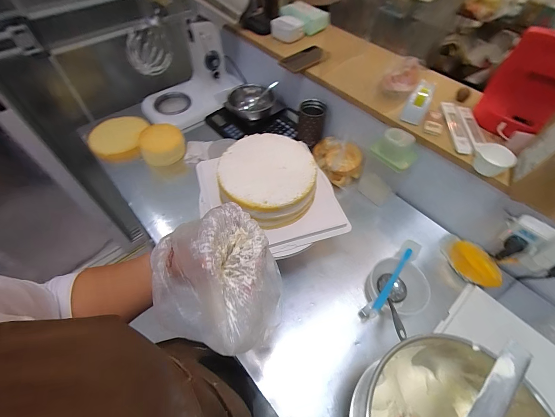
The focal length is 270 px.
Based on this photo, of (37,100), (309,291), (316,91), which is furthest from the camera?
(37,100)

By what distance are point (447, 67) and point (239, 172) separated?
2.042m

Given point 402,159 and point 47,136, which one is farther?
point 47,136

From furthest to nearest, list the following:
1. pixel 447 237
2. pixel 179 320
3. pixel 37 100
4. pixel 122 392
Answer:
1. pixel 37 100
2. pixel 447 237
3. pixel 179 320
4. pixel 122 392

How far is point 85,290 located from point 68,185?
1.029 metres

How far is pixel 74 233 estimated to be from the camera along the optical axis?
55.76 inches

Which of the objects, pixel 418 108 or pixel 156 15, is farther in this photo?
pixel 156 15

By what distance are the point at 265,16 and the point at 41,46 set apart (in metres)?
0.791

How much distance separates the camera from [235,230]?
299 mm

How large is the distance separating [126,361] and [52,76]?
45.63 inches

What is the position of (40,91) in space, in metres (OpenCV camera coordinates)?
(-0.882, -0.434, 1.007)

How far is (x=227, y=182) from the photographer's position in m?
0.498

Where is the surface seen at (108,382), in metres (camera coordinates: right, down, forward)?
(-0.132, 0.136, 0.212)

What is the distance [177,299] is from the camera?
10.85 inches

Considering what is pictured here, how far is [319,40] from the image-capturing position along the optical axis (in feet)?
3.049

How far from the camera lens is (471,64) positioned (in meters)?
1.811

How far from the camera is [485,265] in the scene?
23.71 inches

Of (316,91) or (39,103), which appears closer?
(316,91)

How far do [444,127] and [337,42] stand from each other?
540 mm

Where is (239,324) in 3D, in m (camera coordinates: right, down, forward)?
(-0.036, 0.108, 0.252)

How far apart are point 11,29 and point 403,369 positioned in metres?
1.403

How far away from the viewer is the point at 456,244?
2.178 ft

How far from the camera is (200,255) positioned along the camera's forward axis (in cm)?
25.3
